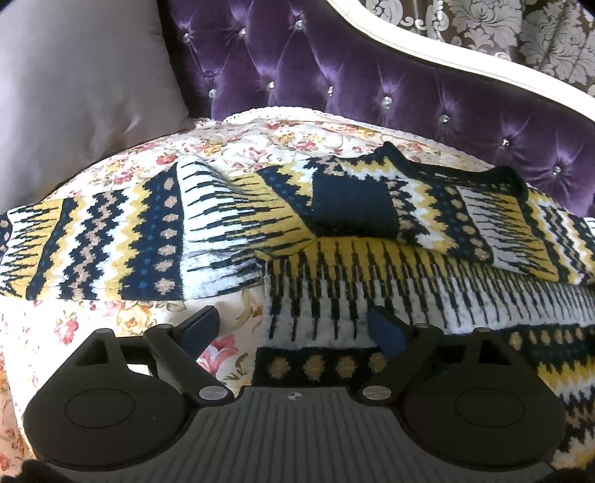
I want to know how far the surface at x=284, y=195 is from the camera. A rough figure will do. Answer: 22 cm.
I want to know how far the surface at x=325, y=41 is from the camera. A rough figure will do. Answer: 33 cm.
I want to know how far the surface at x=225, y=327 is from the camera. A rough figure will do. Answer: 14 cm.
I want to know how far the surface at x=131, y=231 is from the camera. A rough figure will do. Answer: 18 cm.
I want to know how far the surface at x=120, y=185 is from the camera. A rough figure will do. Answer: 23 cm.
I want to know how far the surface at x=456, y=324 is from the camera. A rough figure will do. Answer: 13 cm.
